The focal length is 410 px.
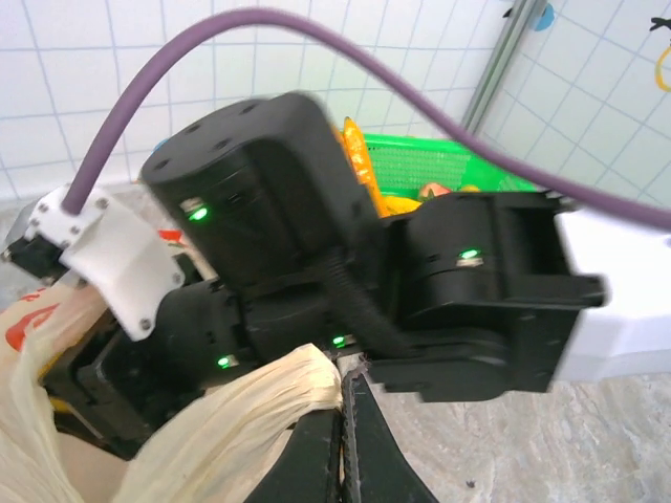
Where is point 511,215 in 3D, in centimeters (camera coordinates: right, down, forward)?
(7.6, -1.6, 17.5)

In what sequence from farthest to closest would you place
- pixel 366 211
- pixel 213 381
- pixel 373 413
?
pixel 213 381 > pixel 366 211 > pixel 373 413

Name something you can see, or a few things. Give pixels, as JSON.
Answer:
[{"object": "plastic bag", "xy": [252, 414]}]

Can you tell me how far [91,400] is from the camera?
18.1cm

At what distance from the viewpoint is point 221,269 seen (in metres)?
0.156

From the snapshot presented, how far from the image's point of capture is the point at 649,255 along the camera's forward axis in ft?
0.487

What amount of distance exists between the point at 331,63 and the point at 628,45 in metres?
0.480

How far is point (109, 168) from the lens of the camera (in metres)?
0.615

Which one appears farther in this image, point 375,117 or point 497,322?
point 375,117

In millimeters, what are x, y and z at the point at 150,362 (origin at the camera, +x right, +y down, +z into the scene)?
(-87, 51, 194)

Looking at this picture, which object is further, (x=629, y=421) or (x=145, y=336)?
(x=629, y=421)

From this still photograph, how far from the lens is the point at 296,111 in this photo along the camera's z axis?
0.136 metres

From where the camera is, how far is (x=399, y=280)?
0.580 ft

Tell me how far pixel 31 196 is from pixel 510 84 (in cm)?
88.4

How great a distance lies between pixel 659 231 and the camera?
0.156 meters

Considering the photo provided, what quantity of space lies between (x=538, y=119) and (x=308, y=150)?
832 millimetres

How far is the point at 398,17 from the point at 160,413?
696 millimetres

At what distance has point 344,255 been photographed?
0.149 metres
